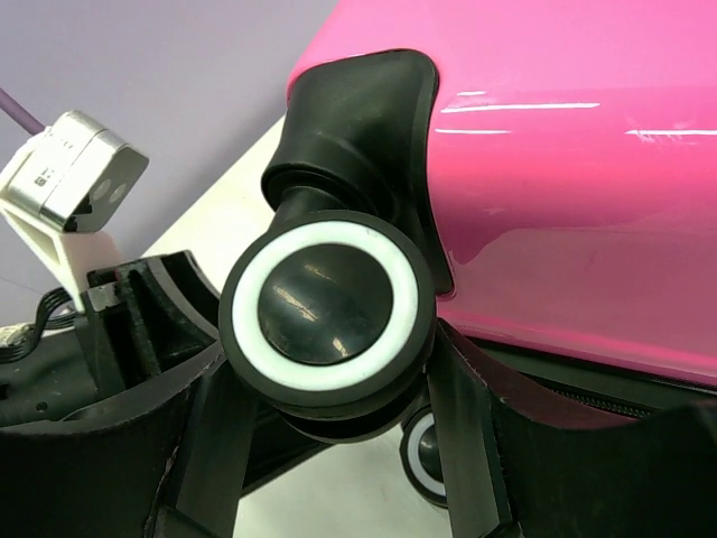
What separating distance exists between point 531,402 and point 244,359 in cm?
5.9

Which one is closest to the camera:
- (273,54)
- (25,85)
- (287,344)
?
(287,344)

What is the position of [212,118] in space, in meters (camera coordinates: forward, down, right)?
(0.578, -0.204, -0.192)

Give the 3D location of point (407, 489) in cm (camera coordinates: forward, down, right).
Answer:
(28.8, 13.8, 3.0)

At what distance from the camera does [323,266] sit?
0.105 meters

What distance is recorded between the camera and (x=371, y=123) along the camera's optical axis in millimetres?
140

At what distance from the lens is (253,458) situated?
179 mm

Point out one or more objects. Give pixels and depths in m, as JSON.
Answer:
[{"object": "caster wheel", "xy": [325, 303], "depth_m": 0.100}, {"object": "dark label", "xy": [45, 177], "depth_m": 0.178}]

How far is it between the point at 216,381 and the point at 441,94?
0.103 m

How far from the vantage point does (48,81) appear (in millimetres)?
463

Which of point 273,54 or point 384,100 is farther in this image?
point 273,54

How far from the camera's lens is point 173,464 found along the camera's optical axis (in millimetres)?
77

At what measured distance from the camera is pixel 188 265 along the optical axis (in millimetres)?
237

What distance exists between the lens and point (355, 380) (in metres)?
0.092

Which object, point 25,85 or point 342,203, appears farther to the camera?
point 25,85

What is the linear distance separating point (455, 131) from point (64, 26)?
1.666ft

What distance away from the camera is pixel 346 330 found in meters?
0.097

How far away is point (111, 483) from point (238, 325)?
0.150 ft
